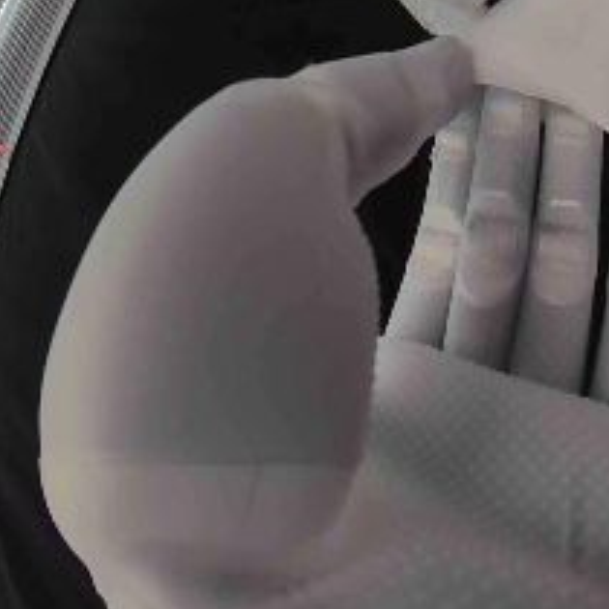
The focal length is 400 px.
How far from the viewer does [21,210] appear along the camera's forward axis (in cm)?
100.9

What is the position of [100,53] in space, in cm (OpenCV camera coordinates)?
(-61.9, -53.5, 96.3)

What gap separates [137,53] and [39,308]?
0.586m

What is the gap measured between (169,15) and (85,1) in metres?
0.514

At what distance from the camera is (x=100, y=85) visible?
0.933 metres

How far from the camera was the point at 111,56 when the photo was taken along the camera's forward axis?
93.5 cm

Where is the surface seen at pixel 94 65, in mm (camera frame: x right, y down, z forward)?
(-632, -505, 964)

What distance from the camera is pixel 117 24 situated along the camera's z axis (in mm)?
953

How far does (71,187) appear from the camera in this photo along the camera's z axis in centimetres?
92.0

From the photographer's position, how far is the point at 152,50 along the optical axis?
33.89 inches

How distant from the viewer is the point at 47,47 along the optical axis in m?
1.070

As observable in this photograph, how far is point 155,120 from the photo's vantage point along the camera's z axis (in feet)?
2.677

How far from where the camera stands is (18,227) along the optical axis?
100.5 centimetres

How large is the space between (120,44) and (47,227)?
17.48 inches

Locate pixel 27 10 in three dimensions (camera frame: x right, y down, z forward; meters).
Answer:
(-0.948, -0.677, 0.961)

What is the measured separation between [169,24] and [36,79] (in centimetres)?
61.1
